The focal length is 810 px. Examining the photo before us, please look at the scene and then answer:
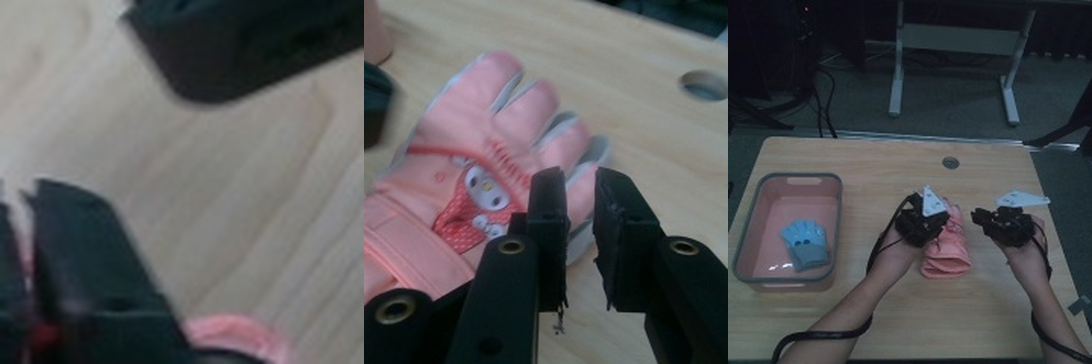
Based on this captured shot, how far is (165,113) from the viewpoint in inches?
12.43

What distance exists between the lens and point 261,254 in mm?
279

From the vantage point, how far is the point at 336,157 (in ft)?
1.03

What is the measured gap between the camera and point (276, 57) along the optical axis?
148 mm

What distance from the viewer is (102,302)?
0.08 metres

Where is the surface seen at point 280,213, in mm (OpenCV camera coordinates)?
(31, 11, 292)

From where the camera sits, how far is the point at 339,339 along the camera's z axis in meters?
0.26

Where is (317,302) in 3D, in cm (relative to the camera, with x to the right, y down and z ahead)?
(3.9, 3.8, 27.0)

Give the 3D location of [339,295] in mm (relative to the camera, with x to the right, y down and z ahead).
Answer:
(46, 36, 274)

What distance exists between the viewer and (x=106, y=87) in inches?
12.59

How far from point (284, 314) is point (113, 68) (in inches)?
4.73

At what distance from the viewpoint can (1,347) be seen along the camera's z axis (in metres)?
0.07

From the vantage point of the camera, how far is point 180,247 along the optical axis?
27.4cm
